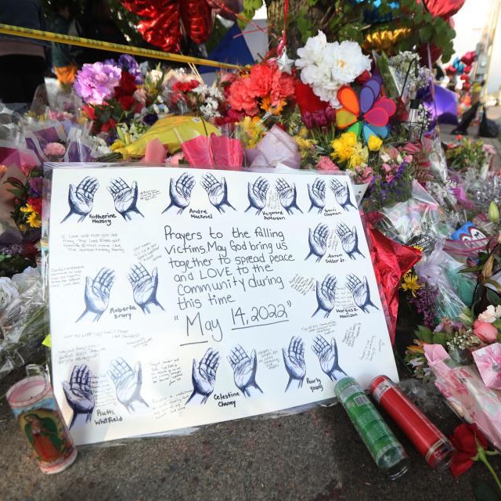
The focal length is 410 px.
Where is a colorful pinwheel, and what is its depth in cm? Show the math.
Position in the image: (365, 109)
Opposite edges: (338, 90), (388, 128)
Span in the image = √((388 - 338)² + (128 - 90)²) = 63 px
Physical span ≈ 20.1 cm
Distance from the camera = focal length × physical span / span in the image = 410 × 20.1 / 63 = 130.8 cm
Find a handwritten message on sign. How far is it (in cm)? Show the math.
Position in the image: (206, 295)
Opposite edges: (51, 304), (375, 286)
Span in the image = √((375 - 51)² + (304 - 286)²) = 324 px
Physical span ≈ 68.1 cm
Distance from the camera = focal length × physical span / span in the image = 410 × 68.1 / 324 = 86.2 cm
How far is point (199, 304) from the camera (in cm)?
83.9
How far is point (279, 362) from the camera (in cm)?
84.7
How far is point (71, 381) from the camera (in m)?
0.749
